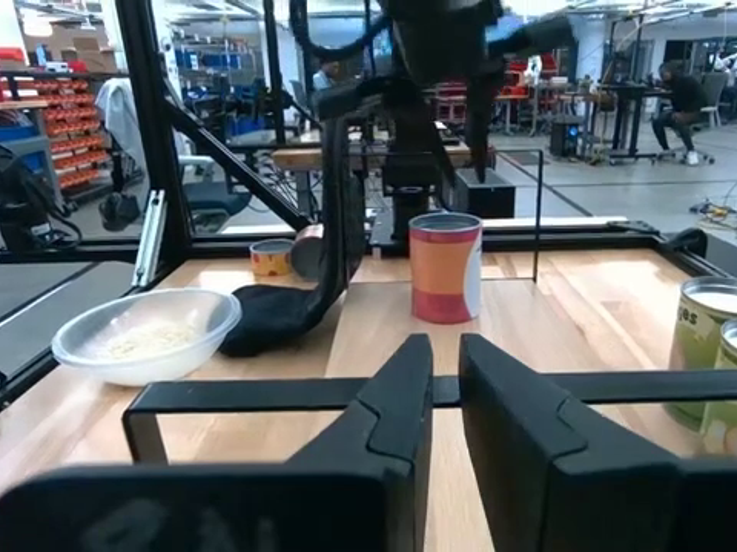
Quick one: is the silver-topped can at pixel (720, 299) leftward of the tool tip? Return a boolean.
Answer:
false
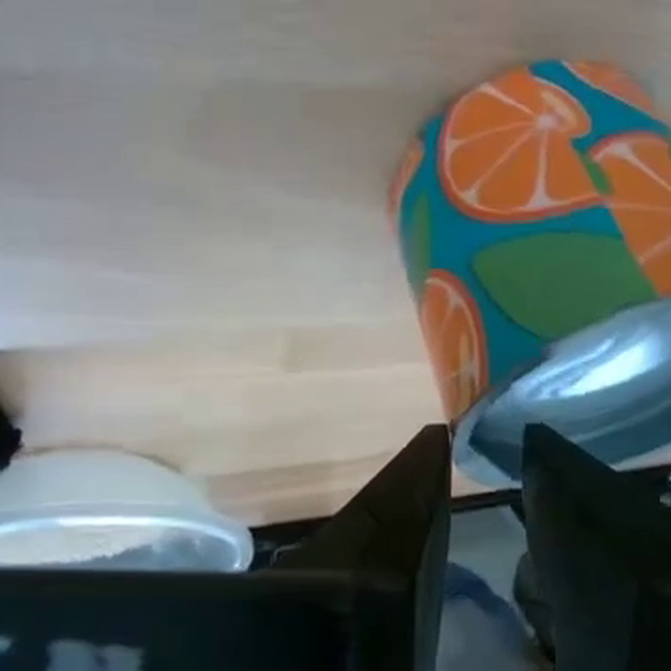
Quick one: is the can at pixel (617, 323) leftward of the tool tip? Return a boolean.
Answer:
false
